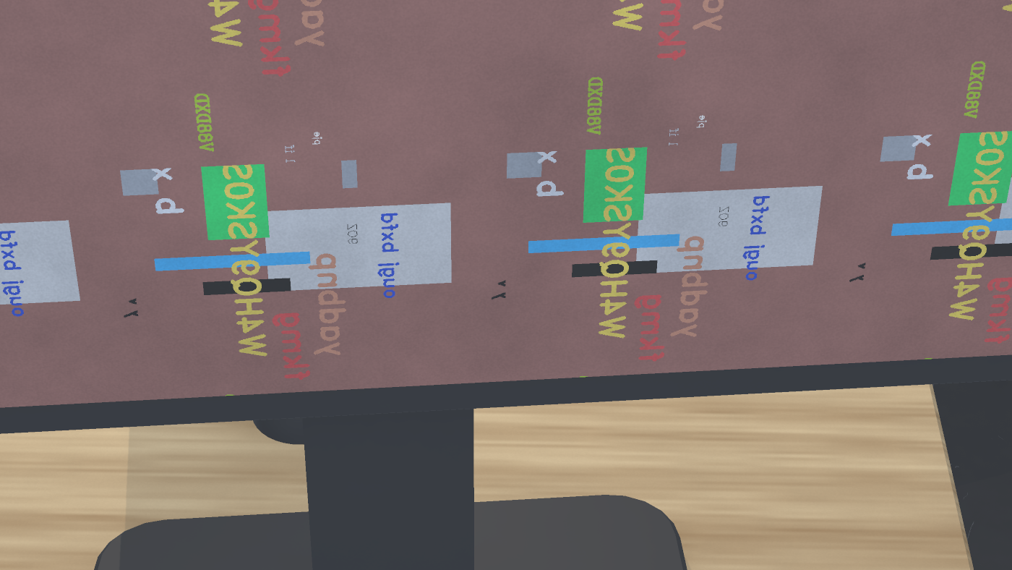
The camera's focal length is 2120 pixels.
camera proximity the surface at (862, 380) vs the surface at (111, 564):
surface at (862, 380)
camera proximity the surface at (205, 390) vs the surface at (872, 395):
surface at (205, 390)
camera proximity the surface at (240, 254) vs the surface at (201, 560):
surface at (240, 254)
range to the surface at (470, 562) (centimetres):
72.3
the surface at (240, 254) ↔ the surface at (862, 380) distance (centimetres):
20.3
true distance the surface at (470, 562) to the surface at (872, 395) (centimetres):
23.2
